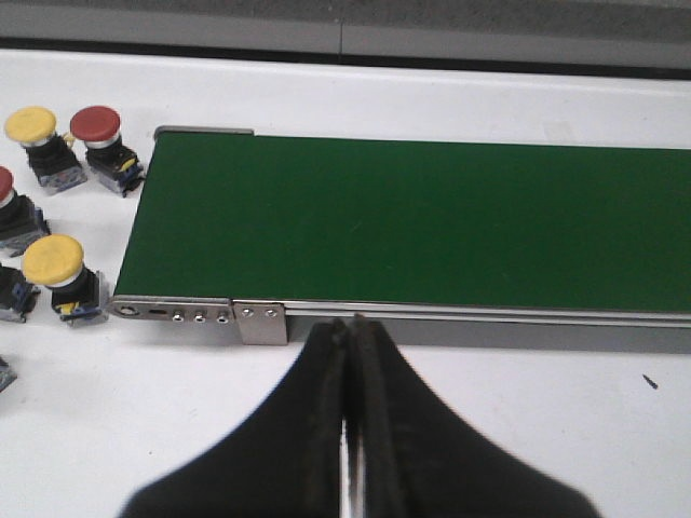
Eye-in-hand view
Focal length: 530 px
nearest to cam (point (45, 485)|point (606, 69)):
Point (45, 485).
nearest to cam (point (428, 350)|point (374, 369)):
Point (374, 369).
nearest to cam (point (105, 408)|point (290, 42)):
Point (105, 408).
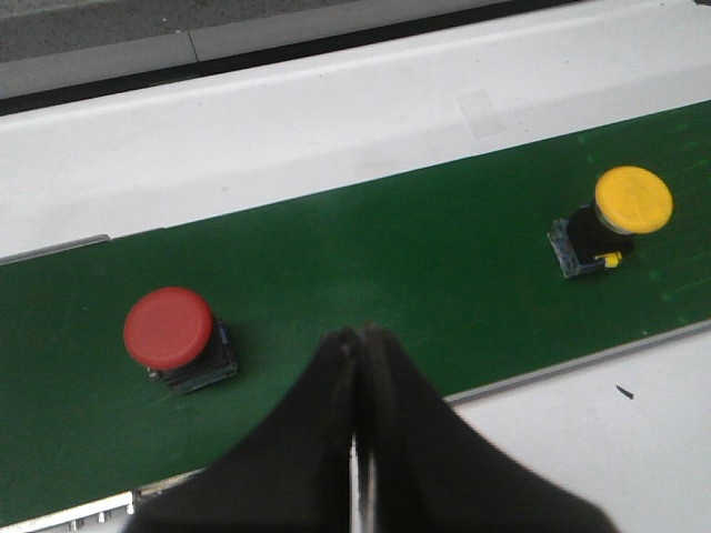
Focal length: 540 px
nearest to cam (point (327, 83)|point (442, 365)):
Point (442, 365).
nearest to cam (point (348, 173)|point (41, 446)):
Point (41, 446).
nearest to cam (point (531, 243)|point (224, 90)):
Point (531, 243).
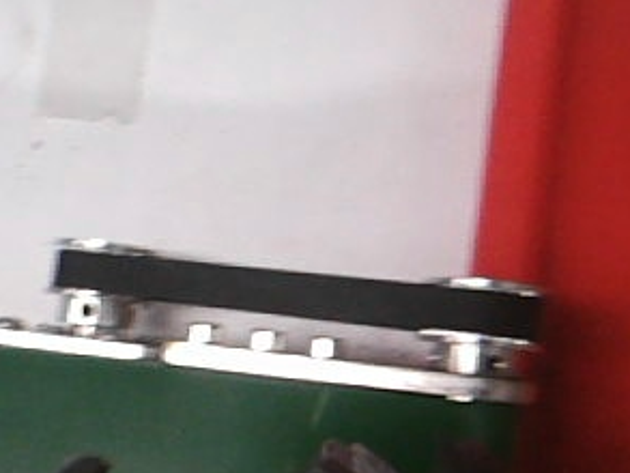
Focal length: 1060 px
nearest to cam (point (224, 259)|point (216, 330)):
Point (216, 330).
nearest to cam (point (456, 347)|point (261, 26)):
Point (456, 347).
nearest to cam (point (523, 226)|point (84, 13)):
Point (523, 226).
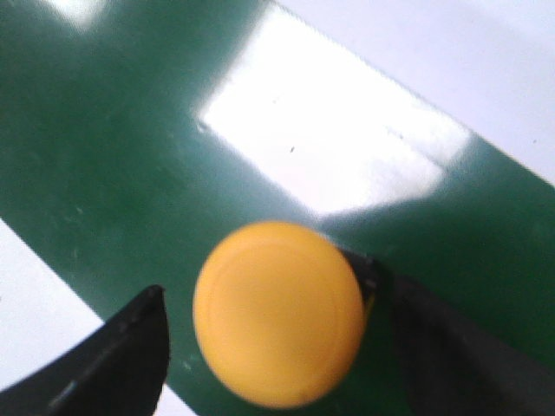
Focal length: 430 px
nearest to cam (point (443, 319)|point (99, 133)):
Point (443, 319).
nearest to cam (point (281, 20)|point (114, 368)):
Point (114, 368).
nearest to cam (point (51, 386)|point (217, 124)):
Point (51, 386).
